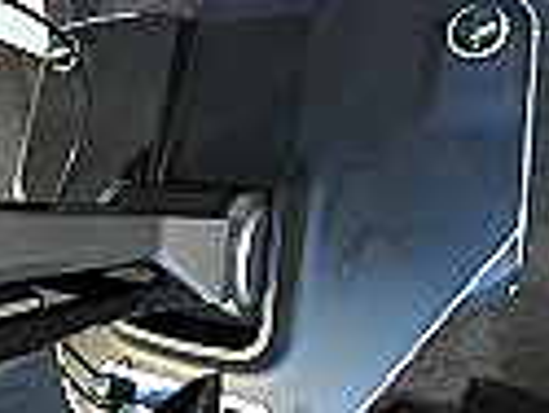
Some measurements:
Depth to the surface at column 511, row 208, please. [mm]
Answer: Somewhere near 350 mm.
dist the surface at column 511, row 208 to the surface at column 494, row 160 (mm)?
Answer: Around 48 mm, point to point.
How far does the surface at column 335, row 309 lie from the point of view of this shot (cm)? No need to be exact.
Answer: The camera is 38 cm from the surface at column 335, row 309.
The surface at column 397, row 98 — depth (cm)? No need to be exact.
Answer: Maybe 40 cm.
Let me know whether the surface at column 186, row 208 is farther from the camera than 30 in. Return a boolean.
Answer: False
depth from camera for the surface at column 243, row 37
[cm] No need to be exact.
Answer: Somewhere near 52 cm.
